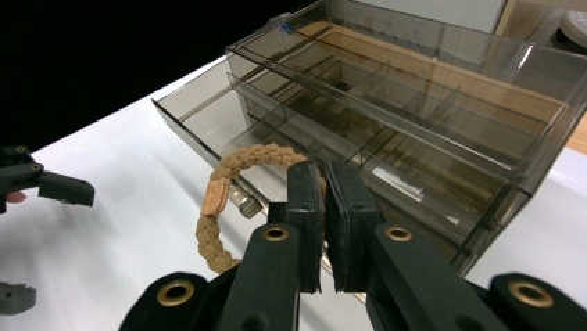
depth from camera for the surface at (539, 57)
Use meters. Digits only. 0.206
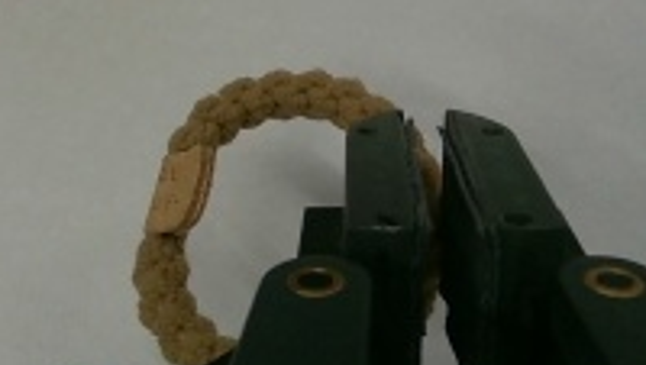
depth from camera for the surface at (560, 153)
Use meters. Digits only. 0.143
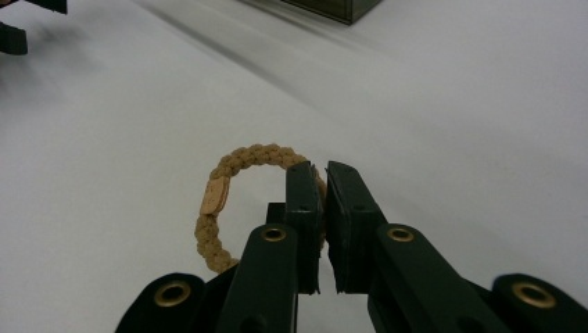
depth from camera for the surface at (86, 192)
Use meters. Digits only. 0.211
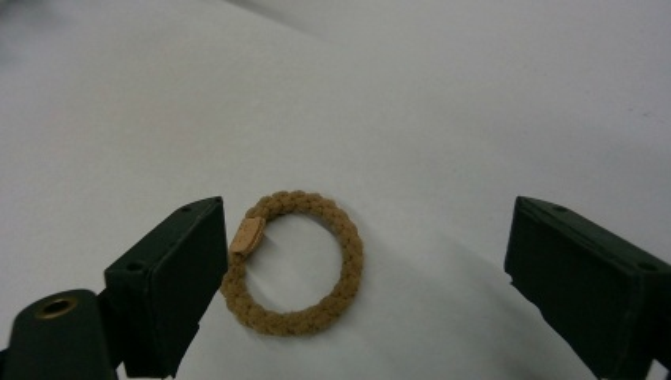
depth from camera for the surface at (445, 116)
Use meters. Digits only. 0.158
